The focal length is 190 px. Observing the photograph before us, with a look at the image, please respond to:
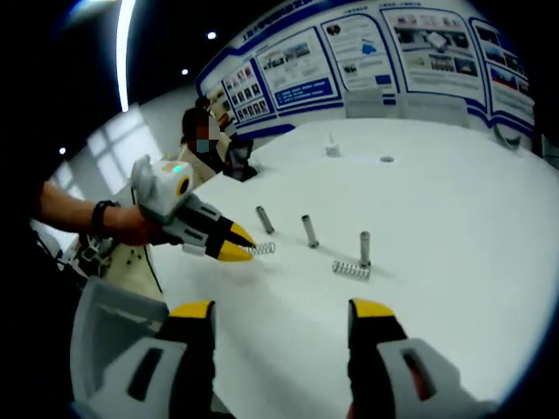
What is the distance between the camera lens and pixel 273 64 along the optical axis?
1.98 metres

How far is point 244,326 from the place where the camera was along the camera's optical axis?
0.20 m

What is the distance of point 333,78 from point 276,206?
2159 mm

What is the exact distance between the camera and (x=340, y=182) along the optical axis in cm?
40.6

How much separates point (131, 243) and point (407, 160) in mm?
623

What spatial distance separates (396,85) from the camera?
1267mm

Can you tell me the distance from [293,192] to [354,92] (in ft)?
6.03

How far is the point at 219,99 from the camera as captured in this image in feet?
10.72

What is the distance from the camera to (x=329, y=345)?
156mm

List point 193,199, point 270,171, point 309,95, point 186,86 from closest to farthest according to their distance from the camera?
point 193,199 → point 270,171 → point 309,95 → point 186,86

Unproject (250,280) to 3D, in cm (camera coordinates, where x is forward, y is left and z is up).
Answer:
(26.7, 4.9, -9.9)

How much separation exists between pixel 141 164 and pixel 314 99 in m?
2.50

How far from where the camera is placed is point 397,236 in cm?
23.4

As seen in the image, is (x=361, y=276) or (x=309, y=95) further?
(x=309, y=95)

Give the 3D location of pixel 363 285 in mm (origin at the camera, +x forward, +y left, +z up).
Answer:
(199, -101, -86)

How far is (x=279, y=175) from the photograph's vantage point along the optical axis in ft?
1.77

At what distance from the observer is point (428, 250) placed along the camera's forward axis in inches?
7.60

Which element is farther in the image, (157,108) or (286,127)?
(157,108)

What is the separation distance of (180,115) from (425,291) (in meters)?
5.08

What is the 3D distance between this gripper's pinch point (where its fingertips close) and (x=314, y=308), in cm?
9.6

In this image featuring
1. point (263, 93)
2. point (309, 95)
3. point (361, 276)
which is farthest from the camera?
point (263, 93)

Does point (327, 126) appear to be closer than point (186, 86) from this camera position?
Yes

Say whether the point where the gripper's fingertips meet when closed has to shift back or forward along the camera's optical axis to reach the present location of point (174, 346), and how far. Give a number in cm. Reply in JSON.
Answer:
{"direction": "back", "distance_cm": 7.2}

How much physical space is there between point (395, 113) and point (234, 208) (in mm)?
2037

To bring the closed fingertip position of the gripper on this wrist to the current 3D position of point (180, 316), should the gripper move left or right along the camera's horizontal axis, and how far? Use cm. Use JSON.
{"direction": "left", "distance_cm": 5.9}

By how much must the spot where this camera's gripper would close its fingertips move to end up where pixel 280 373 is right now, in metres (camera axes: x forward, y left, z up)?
(0.018, 0.005, -0.107)

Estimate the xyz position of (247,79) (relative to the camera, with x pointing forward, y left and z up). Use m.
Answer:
(2.465, 0.590, 2.336)
